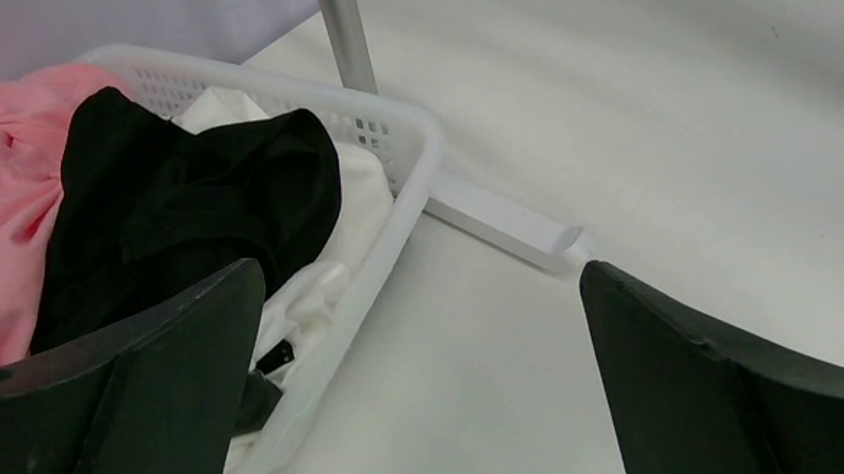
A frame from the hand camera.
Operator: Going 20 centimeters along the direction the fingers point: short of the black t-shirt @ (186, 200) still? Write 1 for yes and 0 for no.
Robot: 0
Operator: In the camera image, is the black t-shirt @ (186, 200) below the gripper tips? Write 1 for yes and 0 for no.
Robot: 0
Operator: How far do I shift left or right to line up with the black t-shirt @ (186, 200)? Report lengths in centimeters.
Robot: 11.8 centimeters left
